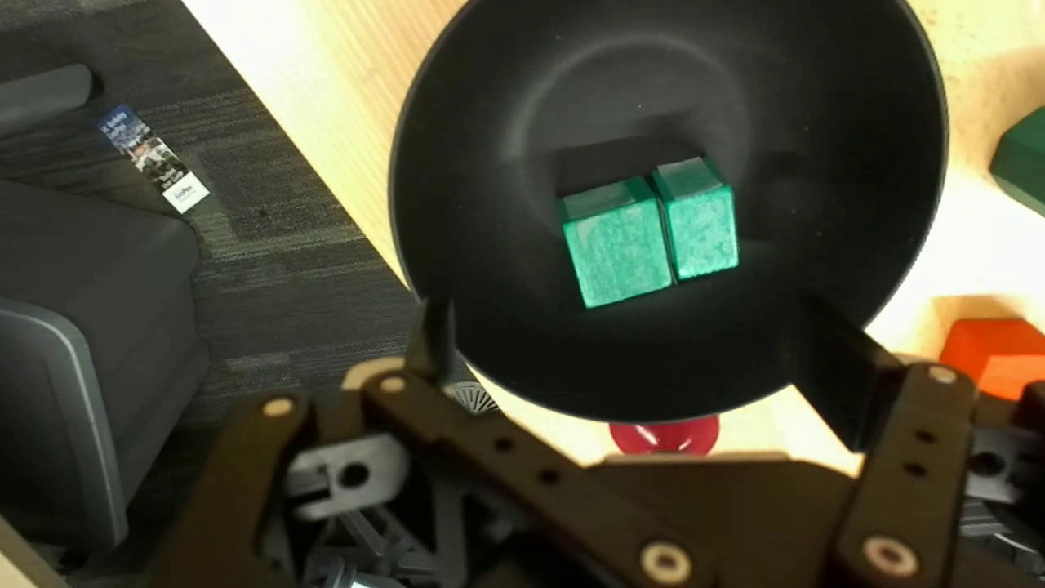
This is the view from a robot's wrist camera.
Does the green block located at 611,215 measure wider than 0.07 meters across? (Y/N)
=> N.
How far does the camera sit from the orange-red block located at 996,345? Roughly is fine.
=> 0.26 meters.
